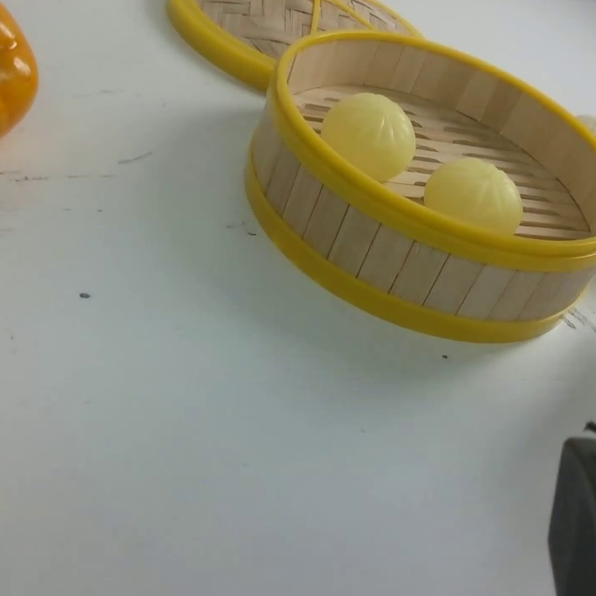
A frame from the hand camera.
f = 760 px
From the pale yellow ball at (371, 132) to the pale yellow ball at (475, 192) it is 0.066 m.
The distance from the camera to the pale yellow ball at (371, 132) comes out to 0.415 m.
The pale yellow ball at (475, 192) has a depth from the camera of 0.405 m.
